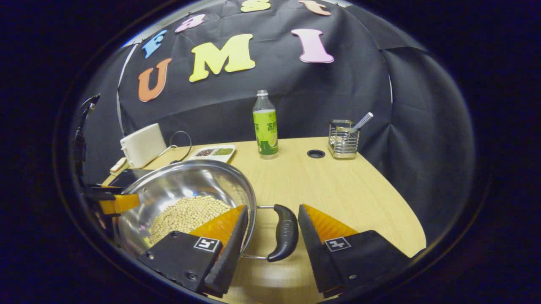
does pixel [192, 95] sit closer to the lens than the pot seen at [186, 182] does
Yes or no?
no
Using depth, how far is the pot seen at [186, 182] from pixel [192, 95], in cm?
approximately 57.5cm
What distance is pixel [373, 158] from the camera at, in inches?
approximately 26.8in
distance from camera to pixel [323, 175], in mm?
approximately 301mm
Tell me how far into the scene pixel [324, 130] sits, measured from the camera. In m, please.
approximately 0.629m
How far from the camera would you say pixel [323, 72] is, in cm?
approximately 49.5cm
